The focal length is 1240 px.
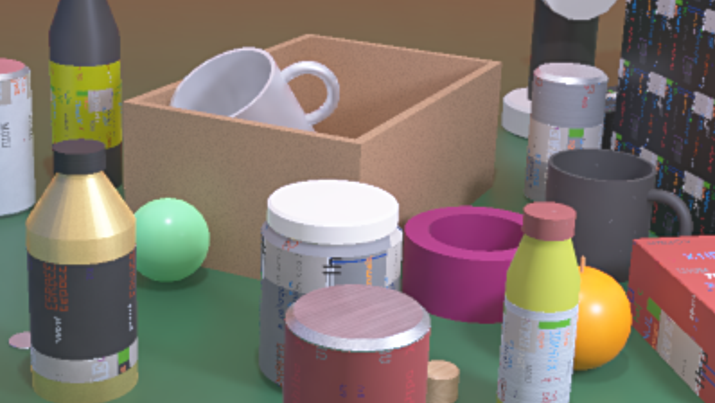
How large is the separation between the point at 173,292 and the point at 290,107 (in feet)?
0.563

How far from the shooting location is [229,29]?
1.772 metres

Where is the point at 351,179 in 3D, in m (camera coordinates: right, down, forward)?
(-0.004, -0.016, 0.883)

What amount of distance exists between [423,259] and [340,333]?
11.25 inches

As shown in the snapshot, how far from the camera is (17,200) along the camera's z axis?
1.042 meters

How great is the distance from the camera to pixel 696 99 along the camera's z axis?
98.6 cm

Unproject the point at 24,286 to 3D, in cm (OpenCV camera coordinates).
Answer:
(-24.1, 6.1, 91.7)

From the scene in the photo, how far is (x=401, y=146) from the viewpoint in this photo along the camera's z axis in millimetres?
941

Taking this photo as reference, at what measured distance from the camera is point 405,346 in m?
0.611

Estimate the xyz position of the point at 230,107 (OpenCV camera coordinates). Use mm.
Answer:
(-105, -78, 1036)

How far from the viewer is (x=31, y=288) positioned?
2.452 feet

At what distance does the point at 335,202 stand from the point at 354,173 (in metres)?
0.115

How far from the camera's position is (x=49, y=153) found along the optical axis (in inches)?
47.59

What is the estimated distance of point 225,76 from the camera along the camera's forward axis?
3.341ft

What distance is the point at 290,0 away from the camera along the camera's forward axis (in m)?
1.997
